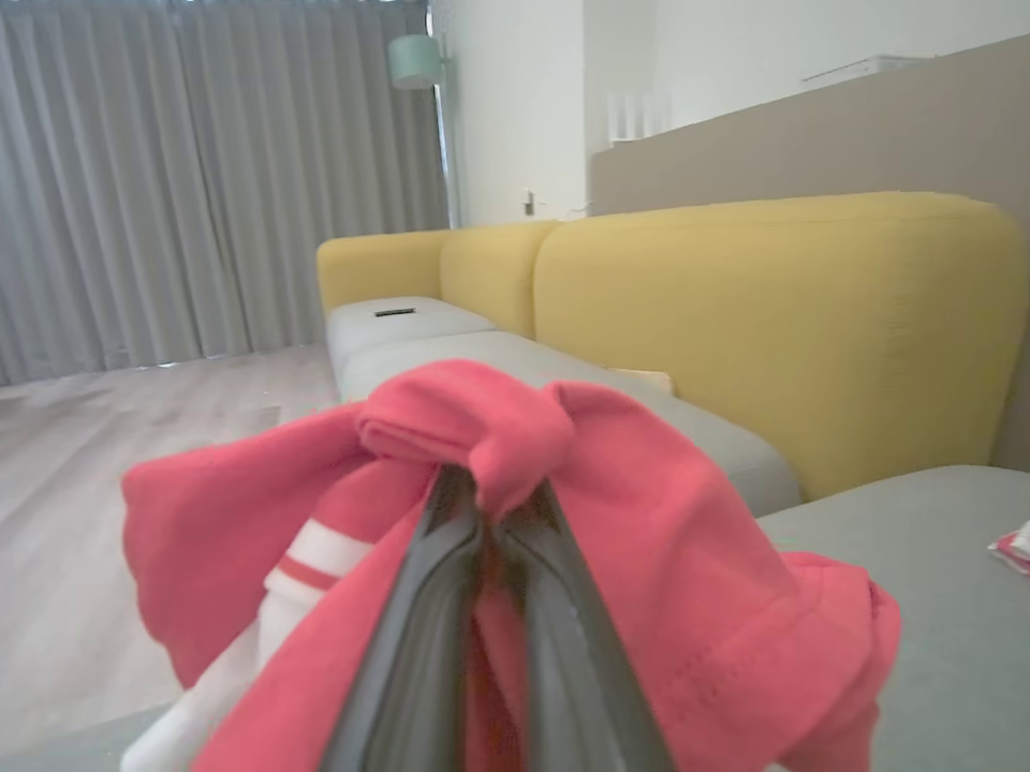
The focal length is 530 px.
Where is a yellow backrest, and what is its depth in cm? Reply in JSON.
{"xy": [824, 312], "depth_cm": 71.6}
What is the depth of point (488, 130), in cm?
266.5
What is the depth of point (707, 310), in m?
0.93
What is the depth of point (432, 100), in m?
3.43
